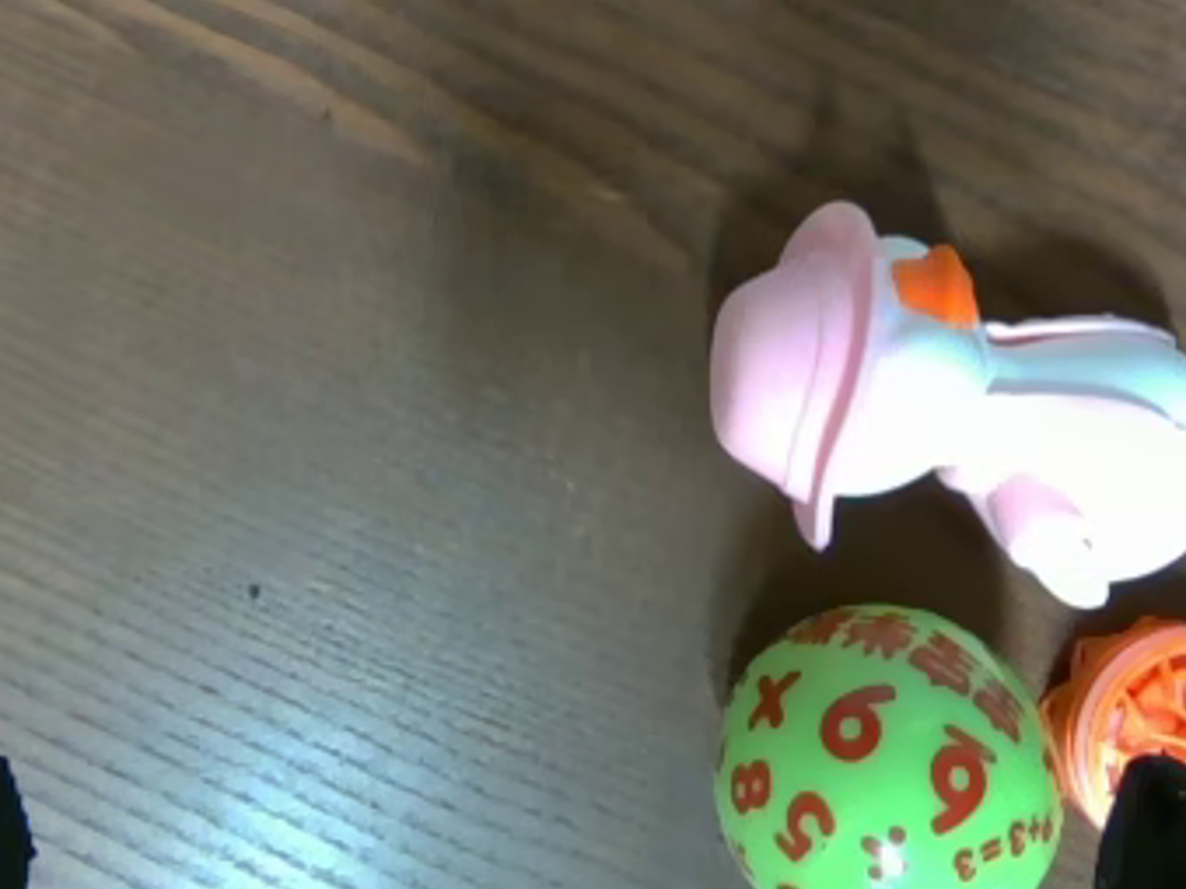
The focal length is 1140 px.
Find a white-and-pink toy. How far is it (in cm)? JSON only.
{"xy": [1068, 418], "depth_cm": 21.6}
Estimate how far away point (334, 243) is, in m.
0.26
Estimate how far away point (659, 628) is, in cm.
26.0
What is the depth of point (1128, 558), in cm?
22.6
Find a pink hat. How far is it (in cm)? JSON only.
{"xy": [788, 372], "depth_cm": 21.9}
